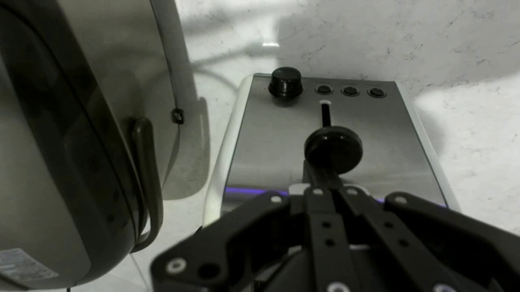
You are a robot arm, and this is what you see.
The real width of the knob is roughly 27 millimeters.
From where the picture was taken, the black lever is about 161 millimeters away.
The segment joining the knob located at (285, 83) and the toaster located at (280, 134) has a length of 51 millimeters.
